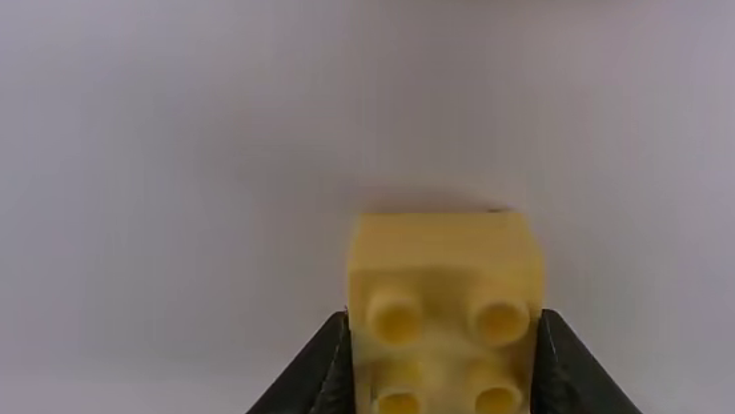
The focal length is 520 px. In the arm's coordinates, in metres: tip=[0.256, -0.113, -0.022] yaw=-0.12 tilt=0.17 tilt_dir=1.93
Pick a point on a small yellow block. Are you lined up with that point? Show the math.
Small yellow block: at (445, 248)
Going straight down, the gripper lands at: (436, 342)
Error right in the picture ≈ 0.001 m
Error up in the picture ≈ 0.021 m
Picture right, in the arm's axes = (cos(yaw), sin(yaw)) = (cos(-0.12), sin(-0.12)) = (0.993, -0.120)
Picture up, in the arm's axes = (-sin(yaw), cos(yaw)) = (0.120, 0.993)
Move = error right · picture right + error up · picture up = 0.001 · (0.993, -0.120) + 0.021 · (0.120, 0.993) = (0.004, 0.021) m
Target = tip + move = (0.256, -0.113) + (0.004, 0.021) = (0.260, -0.092) m
Distance to move = √(0.004² + 0.021²) = 0.021 m
Lined up (within 0.02 m)? 0.021 ≥ 0.02, so no
